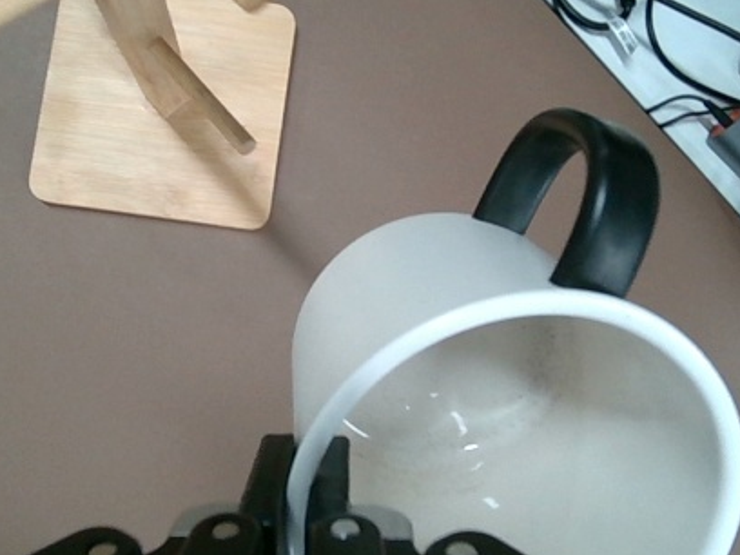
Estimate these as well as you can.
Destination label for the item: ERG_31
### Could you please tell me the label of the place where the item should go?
The item should go to the place labelled ERG_31.

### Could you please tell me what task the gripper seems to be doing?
Gripping something by its rim, perhaps to move it

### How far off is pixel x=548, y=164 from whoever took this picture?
It's roughly 0.168 m from the lens.

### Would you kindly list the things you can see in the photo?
White mug with a black handle, wooden stand, black gripper, dark cables, brownish tabletop

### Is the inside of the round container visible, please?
Yes, it is.

